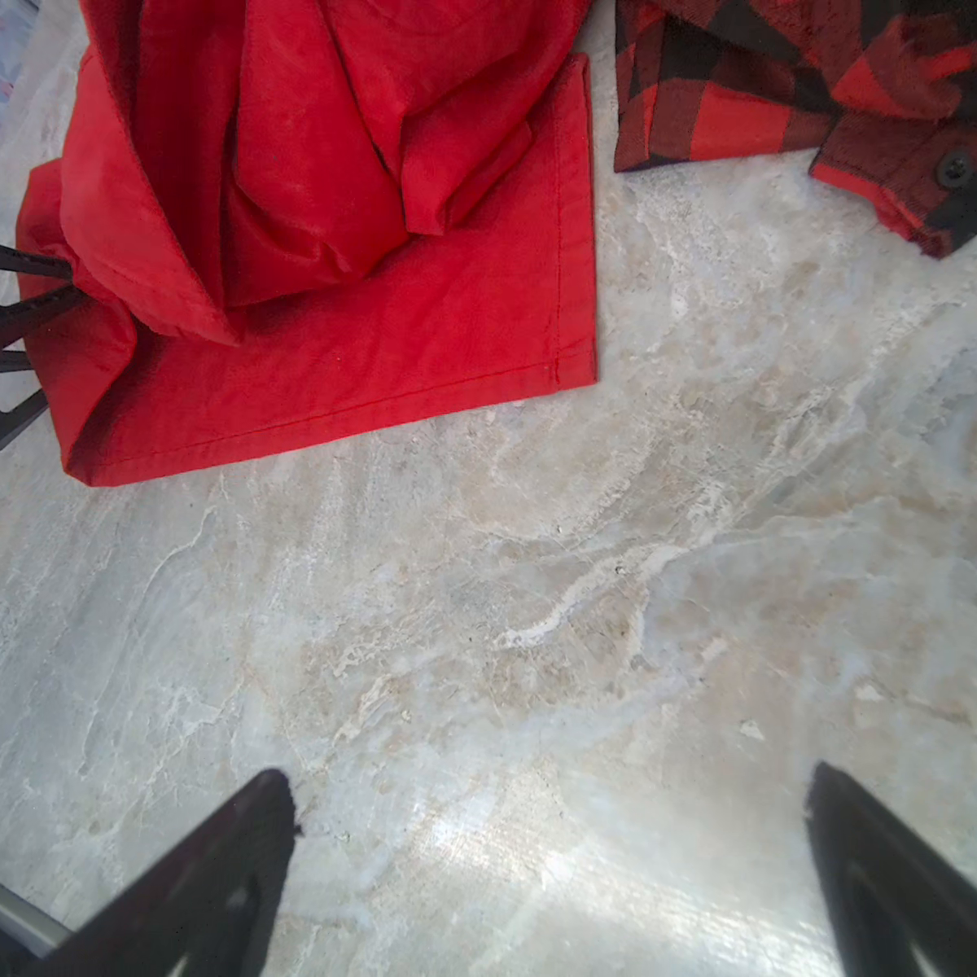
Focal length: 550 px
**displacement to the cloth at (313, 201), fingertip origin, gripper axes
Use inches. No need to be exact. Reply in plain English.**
Go 4 inches left, 3 inches up and 9 inches forward.

